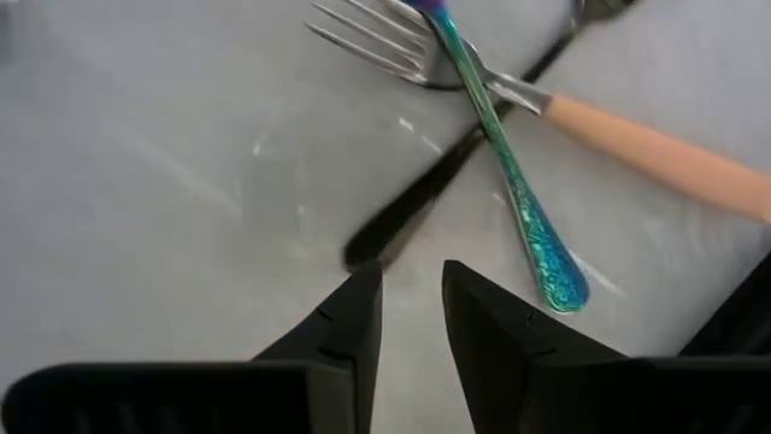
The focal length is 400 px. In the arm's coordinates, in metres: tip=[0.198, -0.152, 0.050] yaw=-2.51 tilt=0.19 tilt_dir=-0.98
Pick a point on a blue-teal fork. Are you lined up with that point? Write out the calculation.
Blue-teal fork: at (512, 192)
Going straight down, the gripper lands at: (408, 234)
Gap right in the picture ≈ 0.044 m
Gap up in the picture ≈ 0.018 m
Picture right, in the arm's axes = (cos(yaw), sin(yaw)) = (cos(-2.51), sin(-2.51)) = (-0.807, -0.590)
Picture up, in the arm's axes = (-sin(yaw), cos(yaw)) = (0.590, -0.807)
Move = gap right × picture right + gap up × picture up = 0.044 × (-0.807, -0.590) + 0.018 × (0.590, -0.807) = (-0.025, -0.040) m
Target = tip + move = (0.198, -0.152) + (-0.025, -0.040) = (0.173, -0.192) m
Length of the move = √((-0.025)² + (-0.040)²) = 0.047 m
Lined up (within 0.02 m)? 0.047 ≥ 0.02, so no
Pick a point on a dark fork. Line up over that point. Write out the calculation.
Dark fork: at (421, 206)
Going straight down, the gripper lands at: (408, 234)
Gap right in the picture ≈ 0.005 m
Gap up in the picture ≈ 0.012 m
Picture right, in the arm's axes = (cos(yaw), sin(yaw)) = (cos(-2.51), sin(-2.51)) = (-0.807, -0.590)
Picture up, in the arm's axes = (-sin(yaw), cos(yaw)) = (0.590, -0.807)
Move = gap right × picture right + gap up × picture up = 0.005 × (-0.807, -0.590) + 0.012 × (0.590, -0.807) = (0.003, -0.013) m
Target = tip + move = (0.198, -0.152) + (0.003, -0.013) = (0.201, -0.165) m
Length of the move = √(0.003² + (-0.013)²) = 0.013 m
Lined up before the move (within 0.02 m)? 0.013 < 0.02, so yes
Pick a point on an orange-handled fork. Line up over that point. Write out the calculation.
Orange-handled fork: at (657, 153)
Going straight down, the gripper lands at: (408, 234)
Gap right in the picture ≈ 0.103 m
Gap up in the picture ≈ 0.035 m
Picture right, in the arm's axes = (cos(yaw), sin(yaw)) = (cos(-2.51), sin(-2.51)) = (-0.807, -0.590)
Picture up, in the arm's axes = (-sin(yaw), cos(yaw)) = (0.590, -0.807)
Move = gap right × picture right + gap up × picture up = 0.103 × (-0.807, -0.590) + 0.035 × (0.590, -0.807) = (-0.062, -0.089) m
Target = tip + move = (0.198, -0.152) + (-0.062, -0.089) = (0.136, -0.241) m
Length of the move = √((-0.062)² + (-0.089)²) = 0.108 m
Lined up before the move (within 0.02 m)? 0.108 ≥ 0.02, so no
